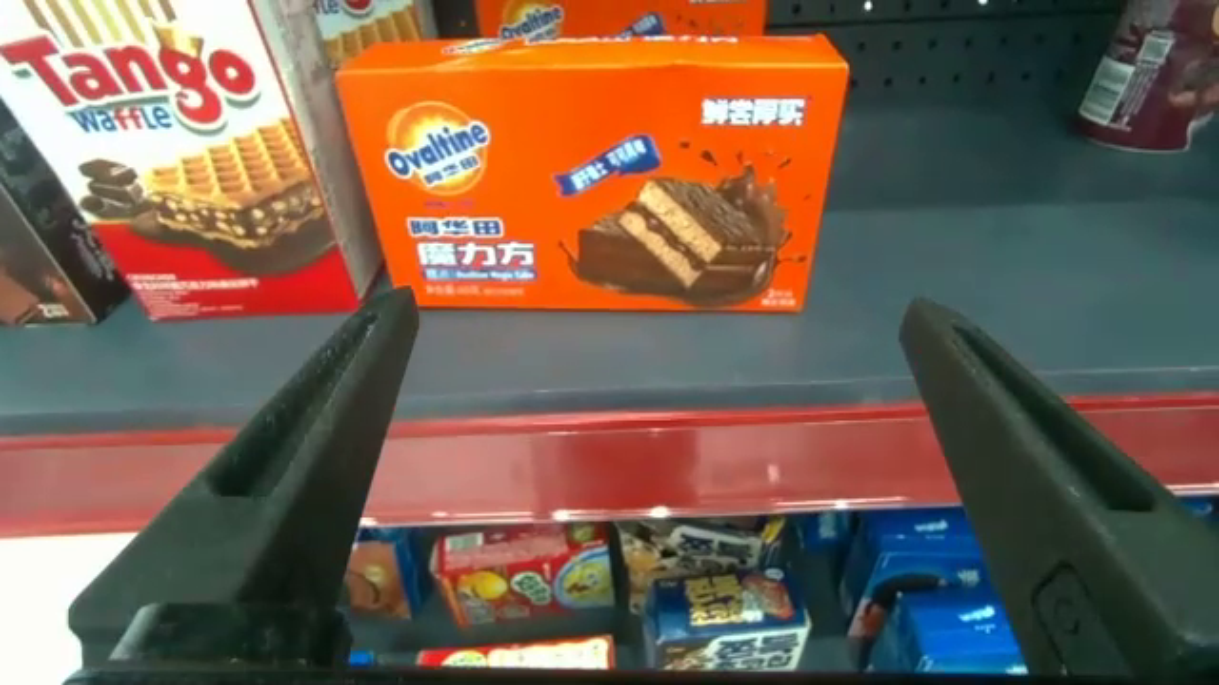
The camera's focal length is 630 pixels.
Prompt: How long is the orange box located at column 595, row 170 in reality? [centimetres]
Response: 16.2 centimetres

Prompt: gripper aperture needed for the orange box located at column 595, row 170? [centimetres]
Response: 9.7 centimetres

